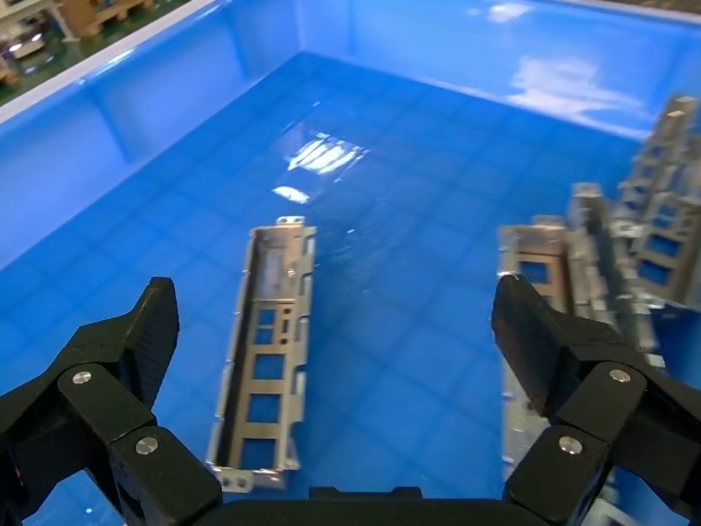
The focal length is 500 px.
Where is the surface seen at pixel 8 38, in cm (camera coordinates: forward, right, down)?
(271.9, -199.3, -131.5)

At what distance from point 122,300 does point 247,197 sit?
0.104 m

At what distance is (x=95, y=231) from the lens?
31.4 centimetres

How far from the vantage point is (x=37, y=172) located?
0.966ft

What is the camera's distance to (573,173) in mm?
323

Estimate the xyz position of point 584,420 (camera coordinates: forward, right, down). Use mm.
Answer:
(93, 42, 28)

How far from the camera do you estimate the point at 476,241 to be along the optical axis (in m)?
0.290

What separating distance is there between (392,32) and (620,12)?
0.515 ft

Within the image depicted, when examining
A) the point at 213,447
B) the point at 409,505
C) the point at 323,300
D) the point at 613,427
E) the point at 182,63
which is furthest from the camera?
the point at 182,63

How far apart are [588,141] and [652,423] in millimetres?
280

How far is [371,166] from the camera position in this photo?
339 millimetres

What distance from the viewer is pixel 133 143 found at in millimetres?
344

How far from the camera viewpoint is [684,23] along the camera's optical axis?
29.4 cm

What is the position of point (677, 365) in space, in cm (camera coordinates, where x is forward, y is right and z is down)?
(21.9, 13.6, 4.3)

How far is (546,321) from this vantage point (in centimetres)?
13.0

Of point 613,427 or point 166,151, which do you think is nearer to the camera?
point 613,427

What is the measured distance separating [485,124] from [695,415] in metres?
0.294

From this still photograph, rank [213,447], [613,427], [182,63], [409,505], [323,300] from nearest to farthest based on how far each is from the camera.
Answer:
[409,505] < [613,427] < [213,447] < [323,300] < [182,63]

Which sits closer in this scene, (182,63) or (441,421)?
(441,421)

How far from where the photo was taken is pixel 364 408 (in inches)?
8.95

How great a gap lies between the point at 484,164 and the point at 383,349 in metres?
0.155

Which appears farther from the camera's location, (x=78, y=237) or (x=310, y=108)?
(x=310, y=108)

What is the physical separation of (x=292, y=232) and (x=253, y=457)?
0.117 meters
